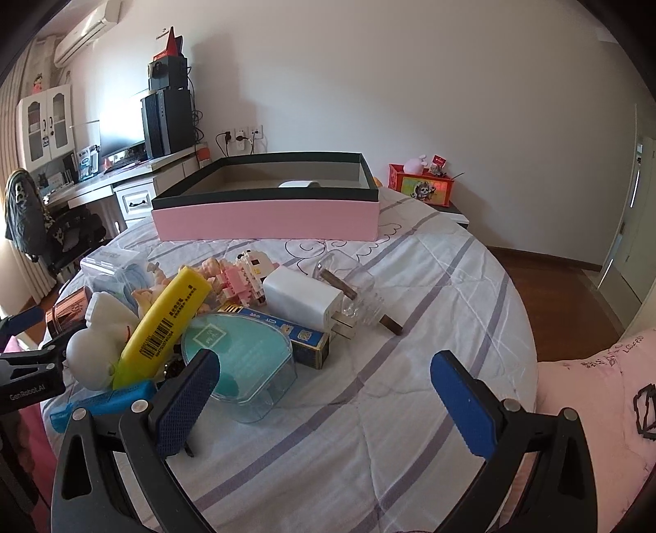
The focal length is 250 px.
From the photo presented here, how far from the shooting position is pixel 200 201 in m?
0.26

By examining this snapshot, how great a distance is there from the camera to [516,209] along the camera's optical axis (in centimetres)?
137.6

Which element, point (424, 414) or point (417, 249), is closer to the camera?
point (424, 414)

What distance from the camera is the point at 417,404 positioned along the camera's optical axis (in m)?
0.12

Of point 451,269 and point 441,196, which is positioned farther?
point 441,196

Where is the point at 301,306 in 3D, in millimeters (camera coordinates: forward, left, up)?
(152, 13, -15)

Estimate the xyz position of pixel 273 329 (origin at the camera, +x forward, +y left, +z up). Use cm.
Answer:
(13.8, 2.8, -2.7)

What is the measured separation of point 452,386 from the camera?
0.277ft

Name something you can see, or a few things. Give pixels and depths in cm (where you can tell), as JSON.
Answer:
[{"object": "pink box", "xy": [266, 213], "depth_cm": 26.2}, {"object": "brown stick", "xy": [338, 281]}, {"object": "pink bed", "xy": [595, 390]}, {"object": "teal lidded case", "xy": [239, 360], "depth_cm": 12.0}, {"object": "blue marker", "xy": [102, 403]}, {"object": "white charger", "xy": [306, 301], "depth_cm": 15.0}]

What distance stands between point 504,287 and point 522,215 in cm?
181.6

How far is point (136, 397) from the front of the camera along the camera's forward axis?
3.93 inches

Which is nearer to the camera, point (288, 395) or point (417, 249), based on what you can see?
point (288, 395)

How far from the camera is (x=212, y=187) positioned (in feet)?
1.33

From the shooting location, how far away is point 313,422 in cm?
11.9

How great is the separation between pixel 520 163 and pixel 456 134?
553mm

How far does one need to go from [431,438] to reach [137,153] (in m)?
1.91

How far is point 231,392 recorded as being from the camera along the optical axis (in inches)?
4.14

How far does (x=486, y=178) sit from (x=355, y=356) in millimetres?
1689
